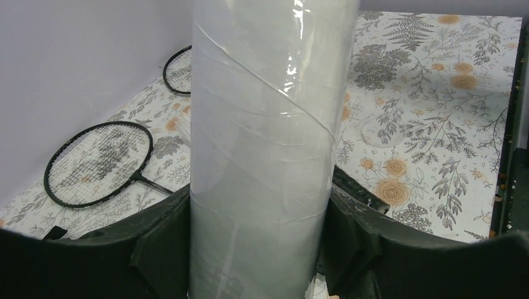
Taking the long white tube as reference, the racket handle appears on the left side in the photo.
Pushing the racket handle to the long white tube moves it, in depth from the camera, closer
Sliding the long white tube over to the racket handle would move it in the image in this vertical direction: down.
